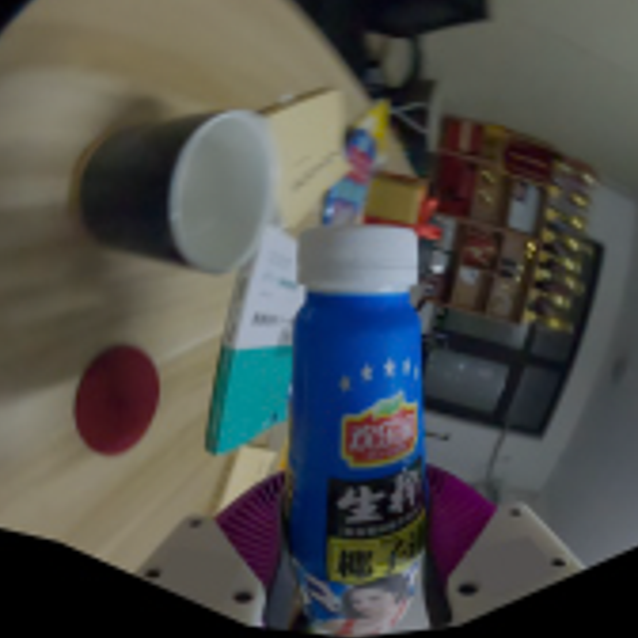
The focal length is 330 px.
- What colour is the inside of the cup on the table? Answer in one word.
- White
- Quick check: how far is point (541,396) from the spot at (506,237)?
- 182.0 cm.
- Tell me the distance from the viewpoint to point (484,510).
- 9.5 cm.
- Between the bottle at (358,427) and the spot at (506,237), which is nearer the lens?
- The bottle.
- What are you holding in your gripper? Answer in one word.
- Bottle
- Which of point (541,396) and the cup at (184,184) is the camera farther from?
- Point (541,396).
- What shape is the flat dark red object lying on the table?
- It is round, like a disc.
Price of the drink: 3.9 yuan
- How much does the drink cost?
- 3.9 yuan
